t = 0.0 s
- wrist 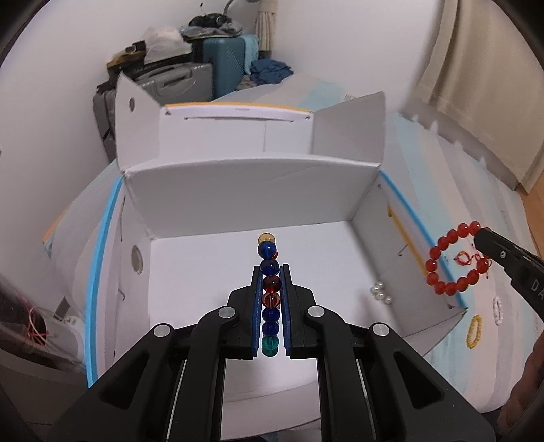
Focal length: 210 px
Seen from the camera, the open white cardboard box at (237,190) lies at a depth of 247 millimeters.
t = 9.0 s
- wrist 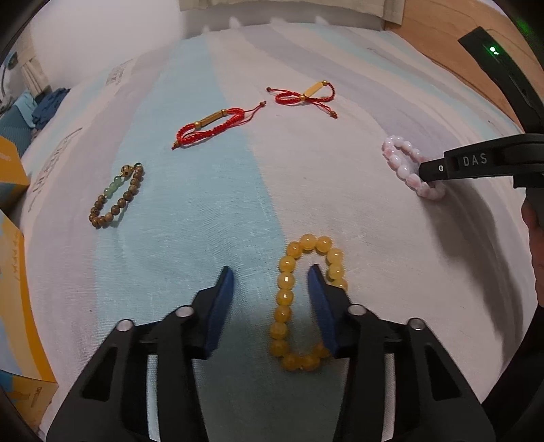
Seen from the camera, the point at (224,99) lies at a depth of 242 millimeters.
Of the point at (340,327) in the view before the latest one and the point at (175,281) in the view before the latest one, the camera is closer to the point at (340,327) in the view before the latest one.
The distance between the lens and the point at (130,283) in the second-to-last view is 178 millimeters.
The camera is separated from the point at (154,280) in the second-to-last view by 236 millimeters.
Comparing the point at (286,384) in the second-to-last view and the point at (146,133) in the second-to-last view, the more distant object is the point at (146,133) in the second-to-last view.
